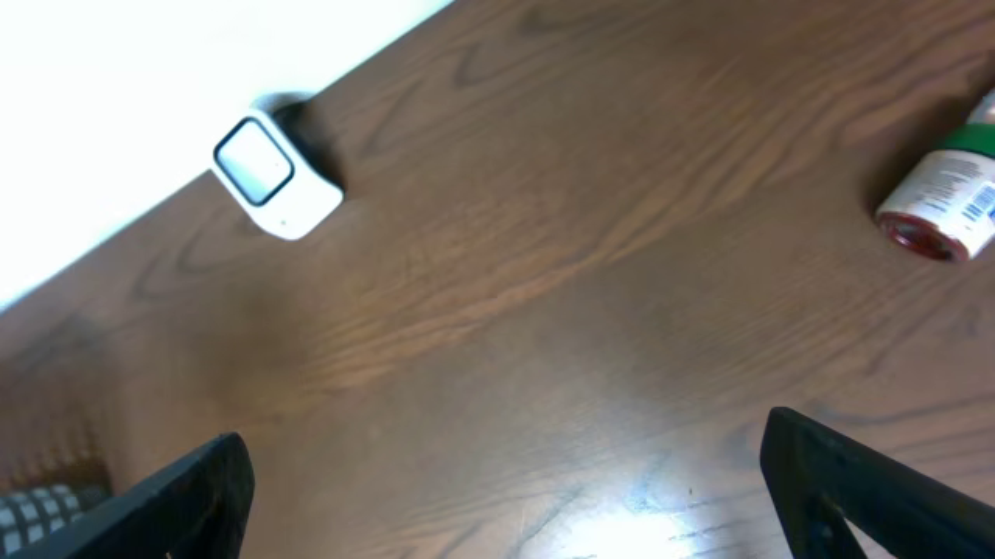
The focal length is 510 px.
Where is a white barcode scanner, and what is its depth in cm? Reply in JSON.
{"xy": [288, 196], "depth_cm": 54.8}
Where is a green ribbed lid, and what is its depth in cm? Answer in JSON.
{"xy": [972, 138], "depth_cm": 36.1}
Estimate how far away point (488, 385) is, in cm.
51.7
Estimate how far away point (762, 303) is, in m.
0.443
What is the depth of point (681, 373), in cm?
45.9
